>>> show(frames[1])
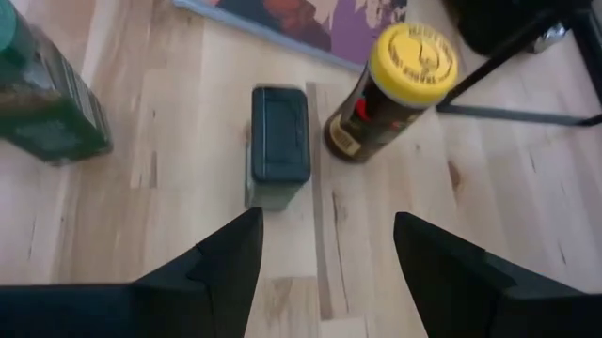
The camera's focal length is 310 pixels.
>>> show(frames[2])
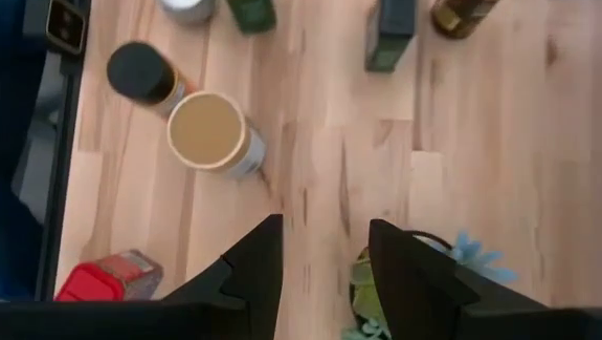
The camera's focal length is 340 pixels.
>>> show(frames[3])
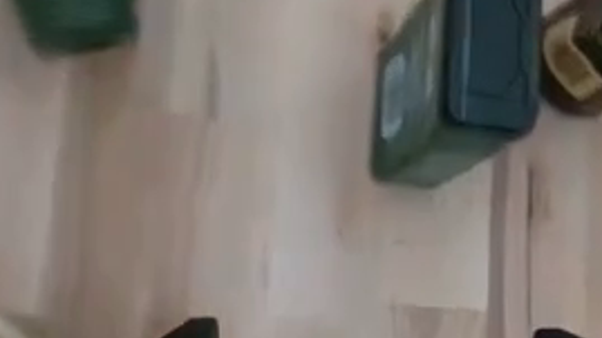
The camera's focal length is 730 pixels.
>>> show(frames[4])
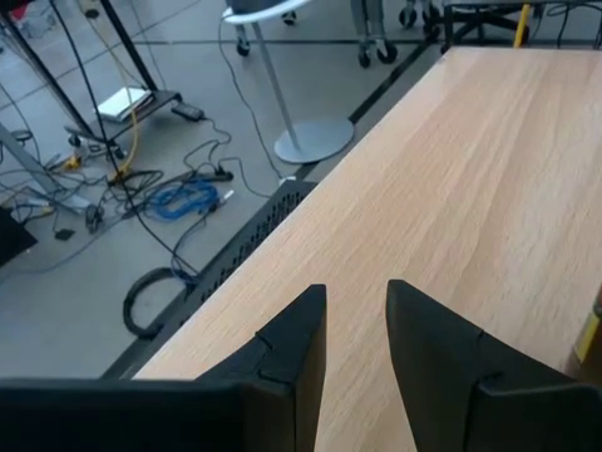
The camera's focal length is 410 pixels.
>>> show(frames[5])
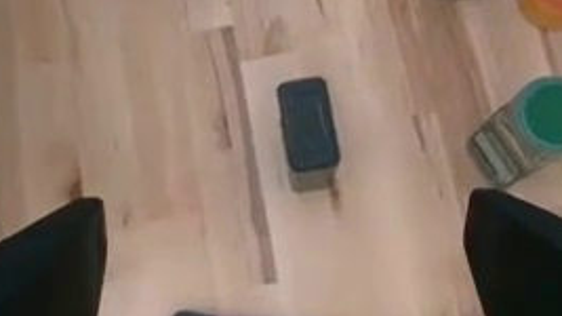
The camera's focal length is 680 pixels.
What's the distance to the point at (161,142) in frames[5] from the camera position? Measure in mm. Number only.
506
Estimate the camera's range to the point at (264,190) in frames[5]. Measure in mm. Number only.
496
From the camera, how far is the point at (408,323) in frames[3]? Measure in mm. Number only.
285
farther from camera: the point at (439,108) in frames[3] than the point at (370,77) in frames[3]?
Nope.
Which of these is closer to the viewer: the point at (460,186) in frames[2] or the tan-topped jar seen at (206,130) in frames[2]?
tan-topped jar seen at (206,130) in frames[2]
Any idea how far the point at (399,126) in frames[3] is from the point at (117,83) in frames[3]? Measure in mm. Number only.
111
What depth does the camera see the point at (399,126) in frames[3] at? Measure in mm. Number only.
263
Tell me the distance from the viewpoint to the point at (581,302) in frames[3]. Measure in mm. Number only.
300
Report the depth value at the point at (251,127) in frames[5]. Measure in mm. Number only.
506
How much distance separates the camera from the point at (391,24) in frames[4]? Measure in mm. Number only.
2797
